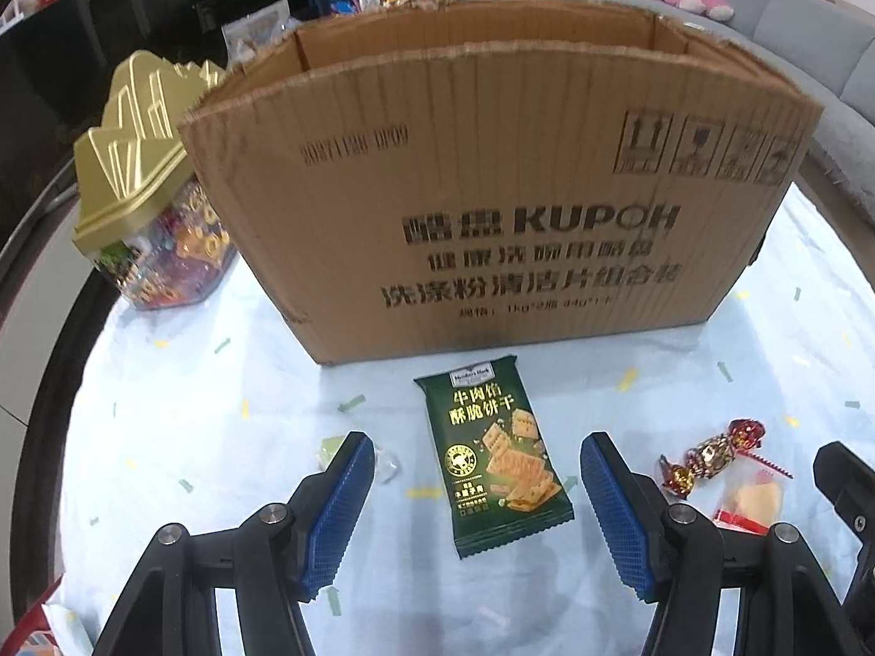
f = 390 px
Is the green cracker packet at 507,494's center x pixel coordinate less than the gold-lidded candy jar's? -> No.
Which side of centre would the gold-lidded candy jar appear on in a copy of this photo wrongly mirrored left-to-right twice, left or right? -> Left.
